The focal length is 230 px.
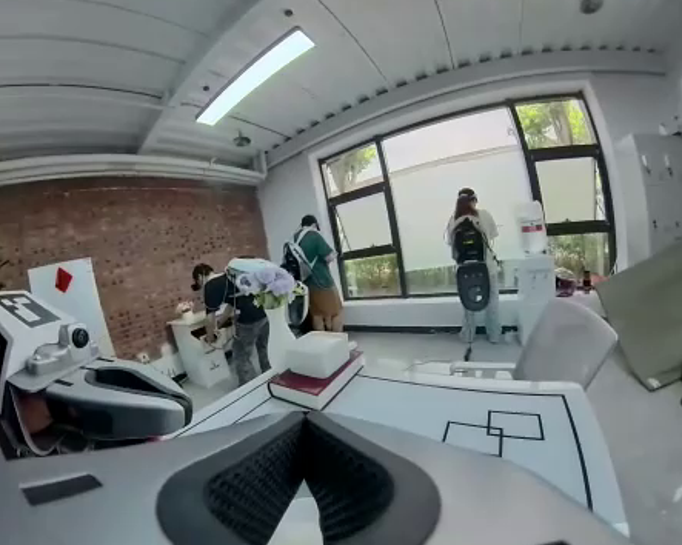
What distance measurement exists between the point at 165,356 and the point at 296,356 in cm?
277.8

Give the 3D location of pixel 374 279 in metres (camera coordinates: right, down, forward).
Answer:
(0.474, 0.092, 3.278)

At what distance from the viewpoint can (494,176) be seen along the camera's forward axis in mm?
2428

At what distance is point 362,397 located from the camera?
0.48 m

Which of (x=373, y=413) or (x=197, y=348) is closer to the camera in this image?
(x=373, y=413)

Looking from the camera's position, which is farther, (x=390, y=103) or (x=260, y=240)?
(x=260, y=240)

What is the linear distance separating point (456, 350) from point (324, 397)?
215.2cm

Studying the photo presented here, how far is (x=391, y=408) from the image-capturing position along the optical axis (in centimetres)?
42.9

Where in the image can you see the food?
(291, 539)

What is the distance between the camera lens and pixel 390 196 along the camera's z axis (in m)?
3.02

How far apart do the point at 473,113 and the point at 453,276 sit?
6.439 ft

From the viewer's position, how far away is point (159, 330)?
225.0 centimetres

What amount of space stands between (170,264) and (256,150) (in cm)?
212.0

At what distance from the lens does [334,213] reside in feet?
11.27

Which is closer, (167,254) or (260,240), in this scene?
(167,254)

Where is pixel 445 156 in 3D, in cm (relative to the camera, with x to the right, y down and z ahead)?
(127.2, -141.5, 266.3)

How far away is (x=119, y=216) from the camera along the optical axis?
1986 millimetres

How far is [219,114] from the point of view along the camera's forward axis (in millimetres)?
1729
